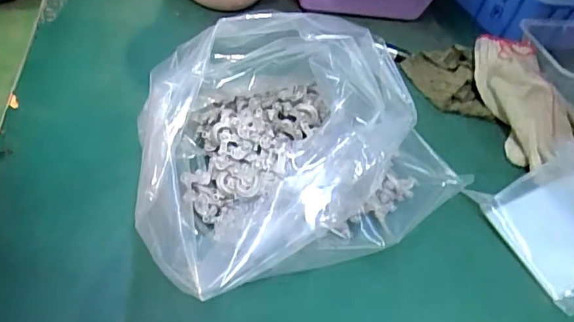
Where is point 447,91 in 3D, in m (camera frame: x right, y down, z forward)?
(0.173, -0.078, 0.590)

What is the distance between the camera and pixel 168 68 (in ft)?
1.158

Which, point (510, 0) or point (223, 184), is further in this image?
point (510, 0)

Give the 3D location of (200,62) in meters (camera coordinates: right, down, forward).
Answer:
(-0.068, -0.077, 0.390)

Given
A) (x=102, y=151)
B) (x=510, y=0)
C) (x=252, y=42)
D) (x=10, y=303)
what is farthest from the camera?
(x=510, y=0)

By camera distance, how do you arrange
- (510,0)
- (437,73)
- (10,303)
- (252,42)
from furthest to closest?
(510,0), (437,73), (252,42), (10,303)

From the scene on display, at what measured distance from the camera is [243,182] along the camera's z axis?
0.415 m

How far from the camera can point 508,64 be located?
0.583m

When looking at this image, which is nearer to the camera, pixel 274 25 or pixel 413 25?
pixel 274 25

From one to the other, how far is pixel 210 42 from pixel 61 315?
0.223 m

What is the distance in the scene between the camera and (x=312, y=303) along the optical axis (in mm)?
390

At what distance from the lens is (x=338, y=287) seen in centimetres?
40.2

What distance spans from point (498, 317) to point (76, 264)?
325 mm

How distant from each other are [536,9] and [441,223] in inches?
13.86

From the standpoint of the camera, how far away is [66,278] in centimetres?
36.7

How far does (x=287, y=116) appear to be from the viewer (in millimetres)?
458

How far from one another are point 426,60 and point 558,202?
0.218 metres

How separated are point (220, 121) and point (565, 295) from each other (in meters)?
0.307

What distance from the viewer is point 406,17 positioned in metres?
0.706

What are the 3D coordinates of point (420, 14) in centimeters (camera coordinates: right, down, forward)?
(17.3, -19.7, 70.1)

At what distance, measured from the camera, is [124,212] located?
41.7 centimetres

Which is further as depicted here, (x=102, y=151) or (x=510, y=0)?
(x=510, y=0)

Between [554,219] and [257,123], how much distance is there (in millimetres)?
269
